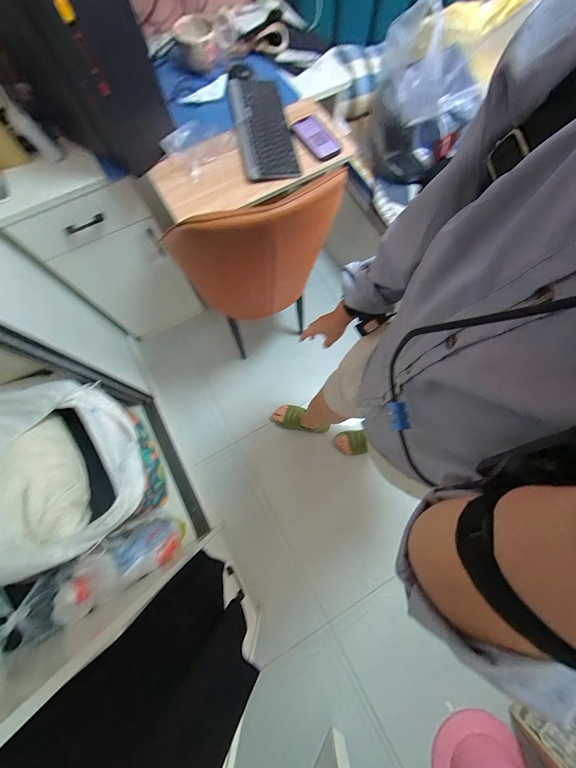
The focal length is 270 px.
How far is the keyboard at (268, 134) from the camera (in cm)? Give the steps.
Opposite edges: (249, 73), (274, 181)
Physical span parallel to the image plane ≈ 29.5 cm
Span in the image = √((274 - 249)² + (181 - 73)²) = 111 px
Depth = focal length × physical span / span in the image = 270 × 29.5 / 111 = 71.8 cm
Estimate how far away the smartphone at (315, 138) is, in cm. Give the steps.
Opposite edges: (300, 119), (334, 157)
Physical span parallel to the image plane ≈ 13.4 cm
Span in the image = √((334 - 300)² + (157 - 119)²) = 51 px
Depth = focal length × physical span / span in the image = 270 × 13.4 / 51 = 70.9 cm
